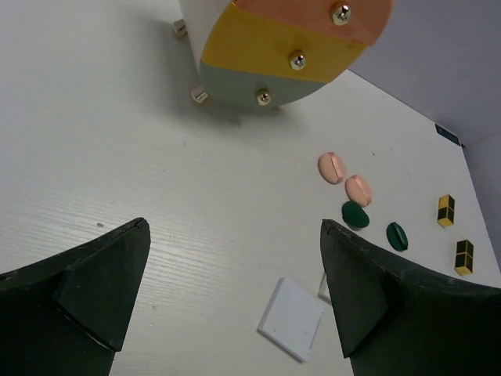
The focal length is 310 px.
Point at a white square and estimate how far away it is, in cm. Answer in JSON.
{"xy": [290, 323], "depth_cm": 38.2}
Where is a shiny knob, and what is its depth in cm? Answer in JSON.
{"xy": [341, 13], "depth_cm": 31.5}
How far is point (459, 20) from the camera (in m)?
0.594
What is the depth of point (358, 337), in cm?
9.8
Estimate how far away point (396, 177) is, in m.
0.642
